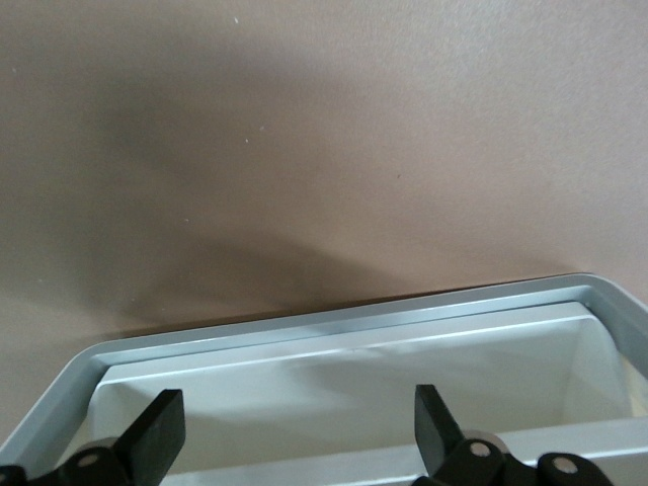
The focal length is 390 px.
Operator: Which would the camera see as farther away: the surface at (139, 75) or the drawer at pixel (344, 333)?
Robot: the drawer at pixel (344, 333)
Operator: Which would the camera see as farther away: the surface at (437, 37) or the surface at (617, 296)?
Robot: the surface at (617, 296)
Operator: Which would the camera see as farther away: the surface at (181, 466) or the surface at (271, 180)?
Robot: the surface at (181, 466)
